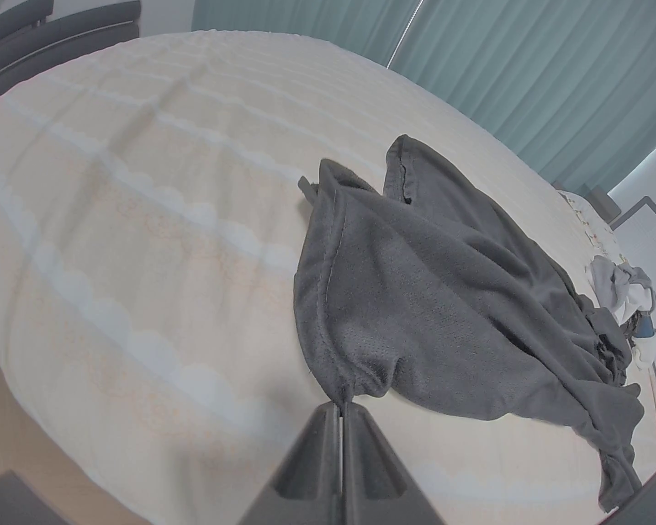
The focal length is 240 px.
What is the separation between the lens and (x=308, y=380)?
99 millimetres

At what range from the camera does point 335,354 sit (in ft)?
0.33

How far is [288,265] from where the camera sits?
13.1 cm

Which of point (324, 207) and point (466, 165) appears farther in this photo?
point (466, 165)

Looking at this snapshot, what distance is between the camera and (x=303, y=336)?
0.350 feet

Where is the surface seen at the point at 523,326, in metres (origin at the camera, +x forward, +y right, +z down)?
(0.148, 0.155, 0.048)

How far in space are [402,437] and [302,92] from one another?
1.302 feet

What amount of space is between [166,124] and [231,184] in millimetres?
107

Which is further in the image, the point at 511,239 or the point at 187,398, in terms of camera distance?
the point at 511,239

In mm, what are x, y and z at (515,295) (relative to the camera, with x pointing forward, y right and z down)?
(153, 148, 23)

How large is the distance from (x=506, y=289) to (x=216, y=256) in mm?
200

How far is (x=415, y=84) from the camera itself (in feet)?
3.00

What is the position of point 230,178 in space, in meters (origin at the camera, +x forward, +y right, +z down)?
(0.157, -0.068, -0.059)

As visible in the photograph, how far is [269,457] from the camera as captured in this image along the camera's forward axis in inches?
3.00

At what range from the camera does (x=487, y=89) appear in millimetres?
1059

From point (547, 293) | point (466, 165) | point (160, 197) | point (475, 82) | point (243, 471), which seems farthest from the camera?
point (475, 82)

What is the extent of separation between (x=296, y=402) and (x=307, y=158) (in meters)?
0.19

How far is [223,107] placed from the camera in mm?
215

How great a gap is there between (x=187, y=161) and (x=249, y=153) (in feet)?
0.16

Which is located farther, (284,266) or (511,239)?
(511,239)

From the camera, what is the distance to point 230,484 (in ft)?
0.22

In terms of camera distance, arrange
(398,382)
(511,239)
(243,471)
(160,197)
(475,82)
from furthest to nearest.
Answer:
1. (475,82)
2. (511,239)
3. (160,197)
4. (398,382)
5. (243,471)

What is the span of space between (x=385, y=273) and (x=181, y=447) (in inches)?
5.08
